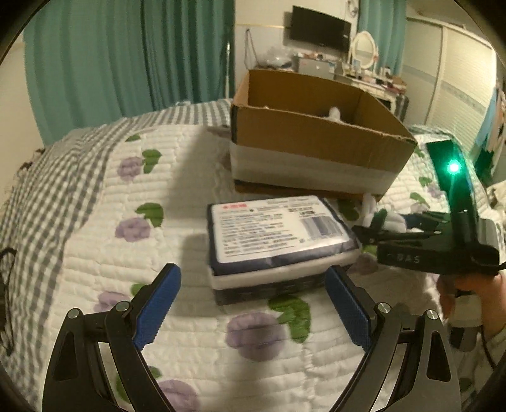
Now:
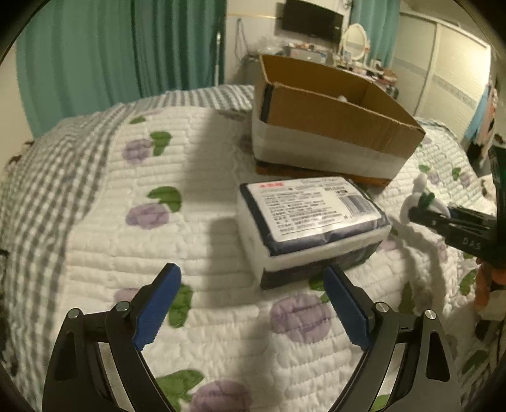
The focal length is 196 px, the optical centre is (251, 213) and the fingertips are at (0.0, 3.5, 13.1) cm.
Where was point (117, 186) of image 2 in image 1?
[110, 200]
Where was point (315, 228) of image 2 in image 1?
[263, 252]
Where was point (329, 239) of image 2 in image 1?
[276, 264]
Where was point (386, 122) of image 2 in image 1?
[367, 135]
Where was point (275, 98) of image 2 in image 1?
[241, 120]
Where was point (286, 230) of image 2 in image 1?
[232, 252]
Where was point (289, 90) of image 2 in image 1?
[254, 110]
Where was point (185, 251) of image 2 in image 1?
[158, 264]
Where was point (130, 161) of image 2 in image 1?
[123, 178]
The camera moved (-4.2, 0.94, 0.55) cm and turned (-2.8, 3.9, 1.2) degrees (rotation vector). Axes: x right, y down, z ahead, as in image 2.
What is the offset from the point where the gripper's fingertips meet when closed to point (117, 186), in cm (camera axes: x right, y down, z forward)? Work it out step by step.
Same point in image 1: (110, 200)
Lens distortion: too large to triangulate
Estimated depth ≈ 19.9 cm
Right of the camera ≈ -16.6 cm
Down from the camera ≈ -3.3 cm
From the fingertips = (right, down, depth) − fingertips = (-16.6, -3.3, 19.9) − (0.0, 3.5, 13.1) = (-16.6, -6.8, 6.8) cm
Would closing now pinch that exact spot? no
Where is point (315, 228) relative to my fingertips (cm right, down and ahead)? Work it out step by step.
Same point in image 1: (263, 252)
Lens distortion: small
Without the rotation = (263, 252) rotated by (2.8, -3.9, -1.2) degrees = (250, 242)
Disparity in x = 250 − 315 = -65 px
Pixels from centre = 250 − 251 = -1 px
Depth = (focal length × move right − pixels from centre × move ahead) / disparity = (196 × (-4.2) − (-1) × 0.55) / (-65) = (-823.2 − (-0.55)) / (-65) = -822.65 / (-65) = 12.7 cm
Right of the camera ≈ 4.3 cm
Down from the camera ≈ 1.1 cm
From the fingertips = (right, down, depth) − fingertips = (4.3, 1.1, 12.7) − (0.0, 3.5, 13.1) = (4.3, -2.4, -0.4) cm
Would closing now pinch that exact spot? no
